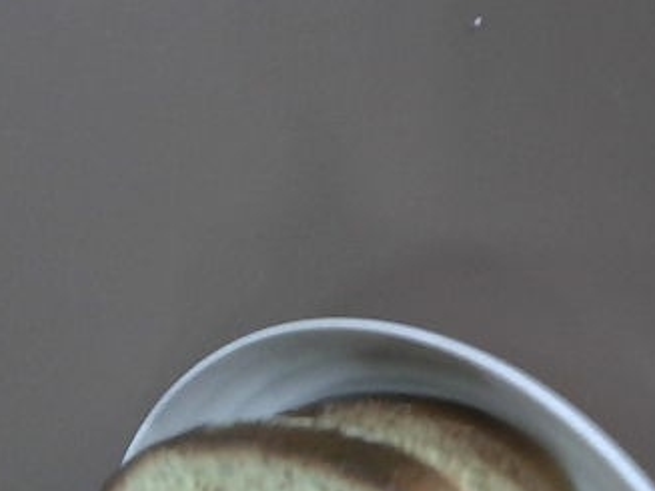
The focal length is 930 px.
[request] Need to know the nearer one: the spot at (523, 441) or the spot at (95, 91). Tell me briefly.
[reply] The spot at (523, 441) is closest.
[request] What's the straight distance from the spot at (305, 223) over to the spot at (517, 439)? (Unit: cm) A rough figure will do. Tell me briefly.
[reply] Roughly 9cm in a straight line.
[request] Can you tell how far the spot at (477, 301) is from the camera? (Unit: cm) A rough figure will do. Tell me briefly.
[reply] Approximately 24cm.
